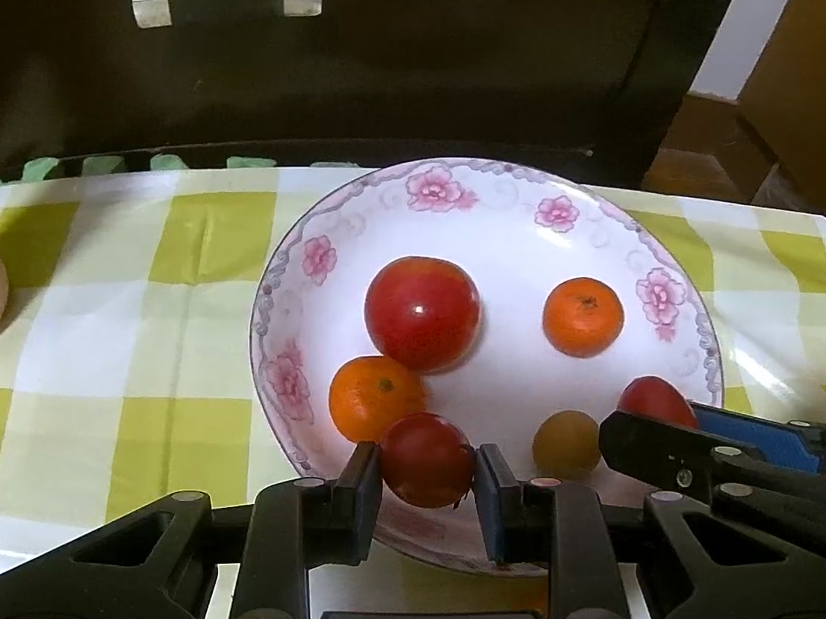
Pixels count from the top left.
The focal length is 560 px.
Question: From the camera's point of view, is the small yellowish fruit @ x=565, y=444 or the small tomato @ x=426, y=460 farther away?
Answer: In this photo, of the small tomato @ x=426, y=460 and the small yellowish fruit @ x=565, y=444, the more distant one is the small yellowish fruit.

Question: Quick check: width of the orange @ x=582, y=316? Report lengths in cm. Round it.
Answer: The orange @ x=582, y=316 is roughly 3 cm across.

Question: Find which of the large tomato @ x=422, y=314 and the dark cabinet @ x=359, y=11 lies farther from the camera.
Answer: Between the large tomato @ x=422, y=314 and the dark cabinet @ x=359, y=11, the one lying at greater depth is the dark cabinet.

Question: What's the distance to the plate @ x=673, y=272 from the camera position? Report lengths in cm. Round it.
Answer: The plate @ x=673, y=272 lies at roughly 23 cm from the camera.

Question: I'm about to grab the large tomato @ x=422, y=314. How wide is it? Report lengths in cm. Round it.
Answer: The true width of the large tomato @ x=422, y=314 is 4 cm.

